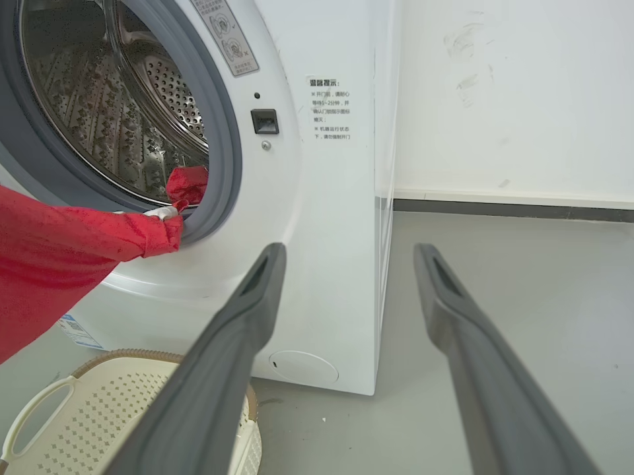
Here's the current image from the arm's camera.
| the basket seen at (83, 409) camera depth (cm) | 50.3 |
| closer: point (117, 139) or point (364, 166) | point (364, 166) |
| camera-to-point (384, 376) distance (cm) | 58.7 |
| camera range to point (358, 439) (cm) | 51.1 |
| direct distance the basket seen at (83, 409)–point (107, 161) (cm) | 42.0 |
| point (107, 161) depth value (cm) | 62.5 |
